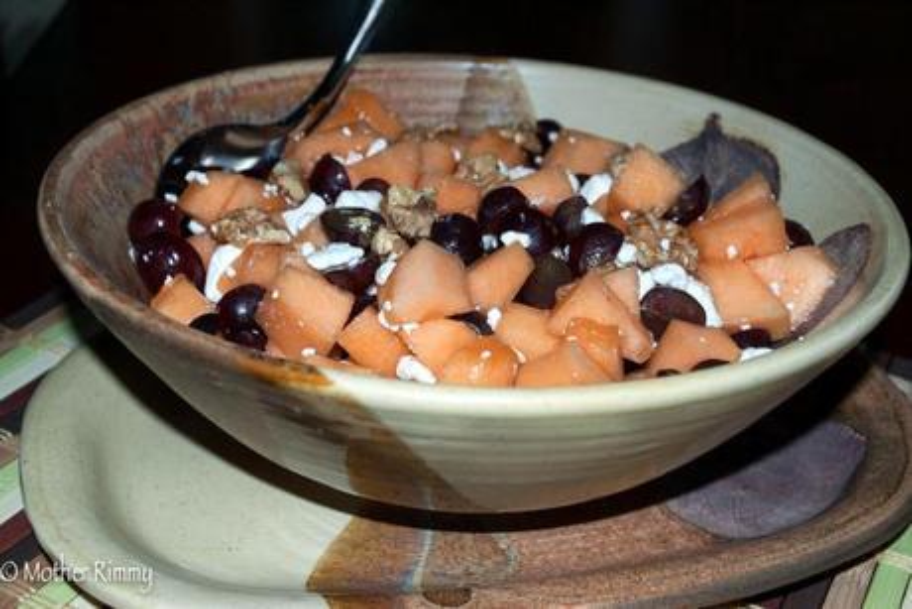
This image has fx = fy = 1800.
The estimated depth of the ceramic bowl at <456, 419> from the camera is 0.453 m.
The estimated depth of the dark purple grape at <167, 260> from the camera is 0.565 m.
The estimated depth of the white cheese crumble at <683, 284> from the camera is 0.559 m.
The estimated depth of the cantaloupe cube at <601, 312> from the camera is 0.533 m.
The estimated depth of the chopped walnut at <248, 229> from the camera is 0.576 m.
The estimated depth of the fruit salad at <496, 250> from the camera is 0.569 m.
